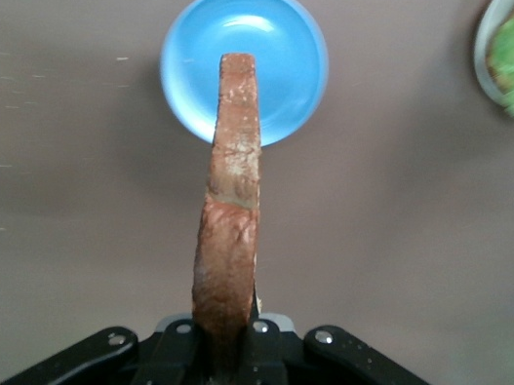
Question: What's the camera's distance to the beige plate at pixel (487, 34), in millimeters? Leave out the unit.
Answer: 495

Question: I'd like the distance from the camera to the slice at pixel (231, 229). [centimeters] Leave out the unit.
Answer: 10.8

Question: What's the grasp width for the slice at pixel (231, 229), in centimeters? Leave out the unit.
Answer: 1.6

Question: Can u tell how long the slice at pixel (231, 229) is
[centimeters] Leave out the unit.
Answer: 11.7

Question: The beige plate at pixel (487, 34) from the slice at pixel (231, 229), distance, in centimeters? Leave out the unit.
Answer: 53.0

